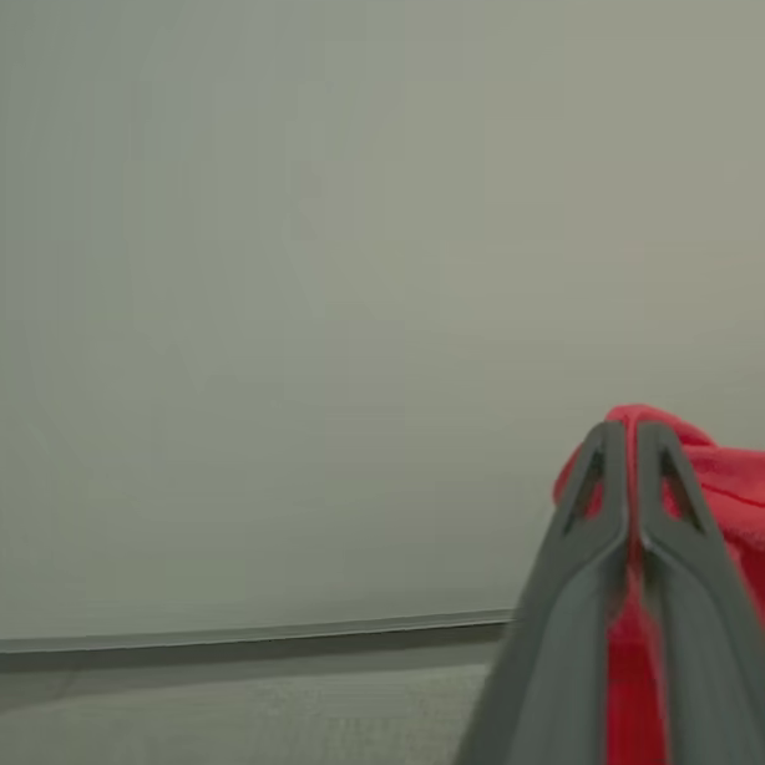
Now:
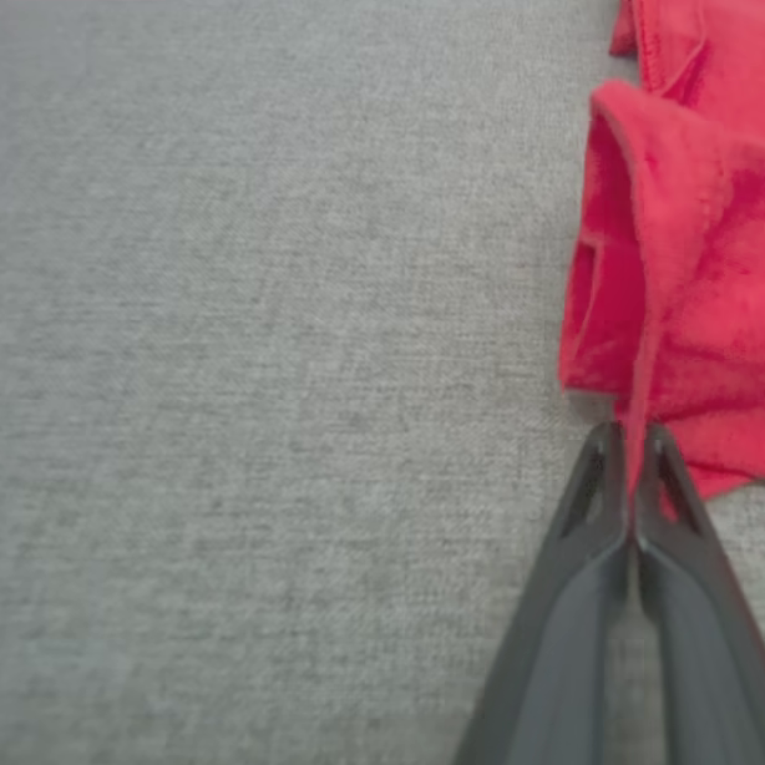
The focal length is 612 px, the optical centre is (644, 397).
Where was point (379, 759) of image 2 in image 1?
out of view
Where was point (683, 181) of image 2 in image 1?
moved
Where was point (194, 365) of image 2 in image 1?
out of view
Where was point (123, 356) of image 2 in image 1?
out of view
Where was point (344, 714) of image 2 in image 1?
out of view
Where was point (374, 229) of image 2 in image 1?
out of view
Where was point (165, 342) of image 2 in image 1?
out of view
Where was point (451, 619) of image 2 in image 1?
out of view
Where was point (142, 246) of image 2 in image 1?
out of view
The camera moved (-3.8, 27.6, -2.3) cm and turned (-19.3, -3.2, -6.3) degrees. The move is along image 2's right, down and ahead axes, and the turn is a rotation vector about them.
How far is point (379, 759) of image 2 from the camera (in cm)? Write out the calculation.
In image 1: out of view, so can't triangulate
Depth ≈ 7.8 cm
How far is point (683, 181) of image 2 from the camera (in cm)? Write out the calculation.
In image 1: it moved, so can't triangulate
Depth ≈ 9.4 cm
